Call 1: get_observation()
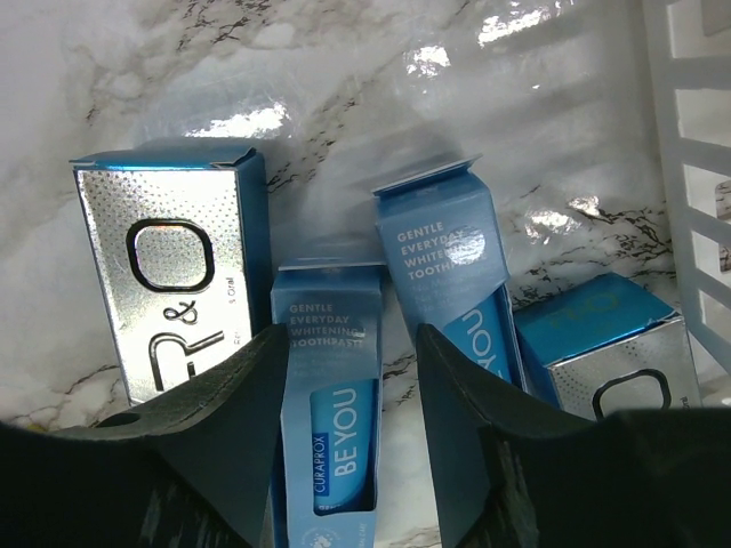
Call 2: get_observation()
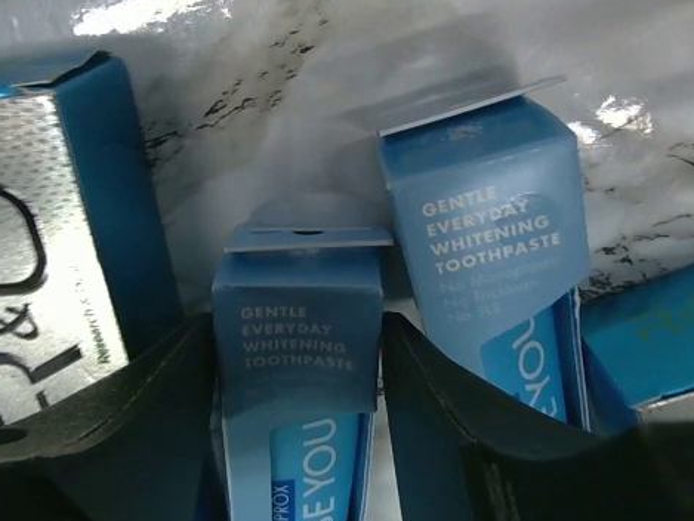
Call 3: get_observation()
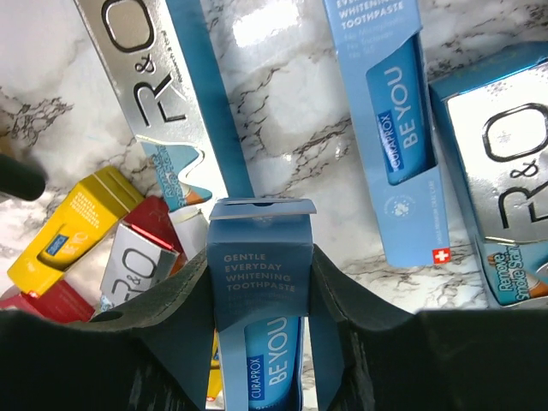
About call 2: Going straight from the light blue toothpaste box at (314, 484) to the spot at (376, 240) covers 7.3 centimetres.
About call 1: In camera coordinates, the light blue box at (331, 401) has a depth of 17.3 centimetres.
